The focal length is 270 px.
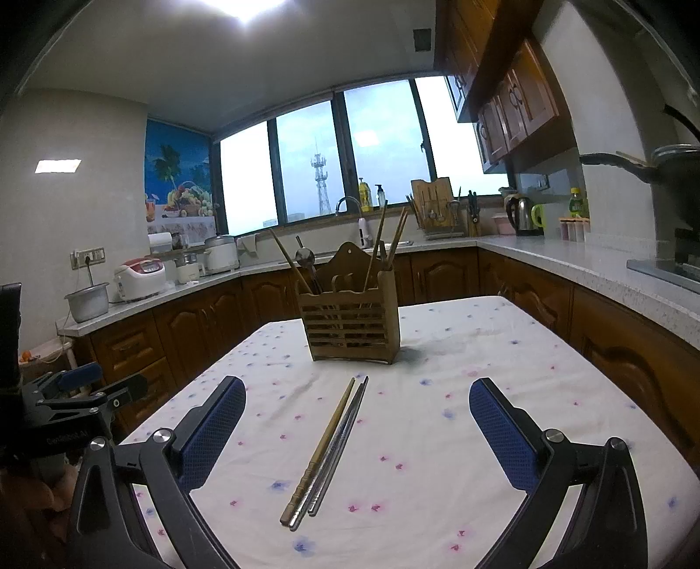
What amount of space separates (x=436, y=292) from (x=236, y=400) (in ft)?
4.551

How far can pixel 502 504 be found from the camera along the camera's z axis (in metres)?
0.134

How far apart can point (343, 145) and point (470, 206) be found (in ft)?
3.787

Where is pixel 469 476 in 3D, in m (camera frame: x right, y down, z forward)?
(0.095, 0.144, 0.171)

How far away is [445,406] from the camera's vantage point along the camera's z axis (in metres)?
0.273

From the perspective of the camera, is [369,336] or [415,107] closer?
[369,336]

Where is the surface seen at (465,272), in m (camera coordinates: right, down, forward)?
(0.583, -0.144, 1.329)

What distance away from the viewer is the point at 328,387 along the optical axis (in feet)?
1.175

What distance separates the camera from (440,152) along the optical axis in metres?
1.810

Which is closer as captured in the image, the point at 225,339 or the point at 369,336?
the point at 369,336

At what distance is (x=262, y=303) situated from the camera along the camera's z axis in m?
1.642

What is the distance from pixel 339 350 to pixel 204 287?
1.188 metres

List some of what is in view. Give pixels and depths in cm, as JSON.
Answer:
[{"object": "slatted wooden holder", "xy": [350, 322], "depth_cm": 40.8}]

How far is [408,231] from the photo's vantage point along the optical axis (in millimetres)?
1840

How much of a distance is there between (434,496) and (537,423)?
132 millimetres

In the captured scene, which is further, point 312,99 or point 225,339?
point 312,99

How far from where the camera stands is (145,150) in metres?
1.378

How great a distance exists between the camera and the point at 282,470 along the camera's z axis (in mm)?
212
